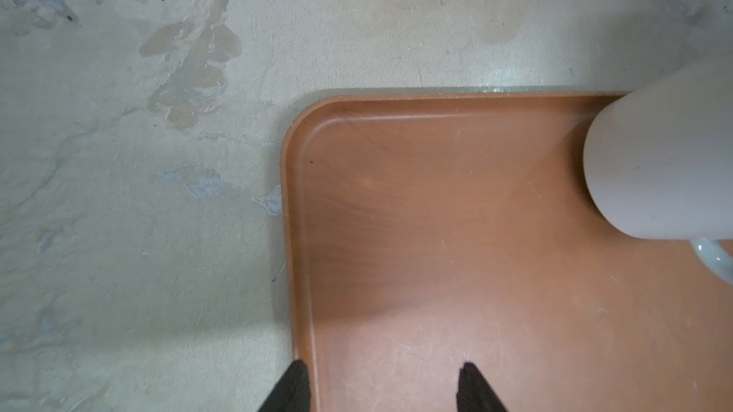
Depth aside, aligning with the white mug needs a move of 13.0cm right and 5.4cm up.
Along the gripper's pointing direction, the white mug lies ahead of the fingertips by 5.4cm.
